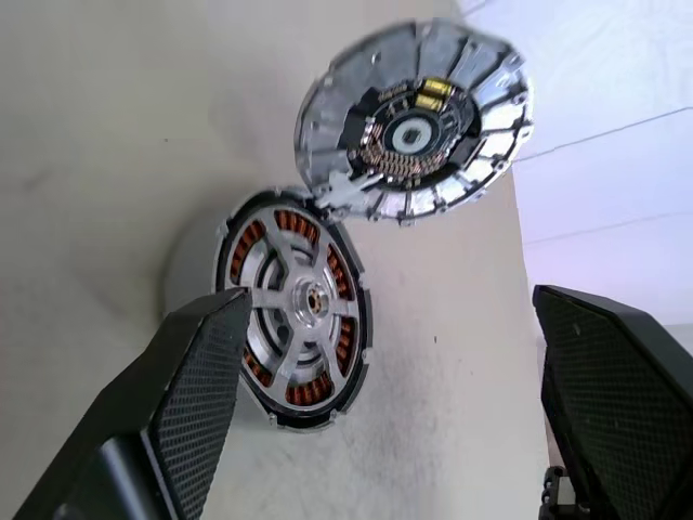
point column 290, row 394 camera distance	15.4 cm
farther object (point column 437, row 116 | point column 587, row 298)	Point column 437, row 116
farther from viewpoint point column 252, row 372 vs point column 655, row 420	Point column 252, row 372
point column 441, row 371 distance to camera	29.3 cm
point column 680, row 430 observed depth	5.9 cm
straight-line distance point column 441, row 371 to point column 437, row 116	18.6 cm
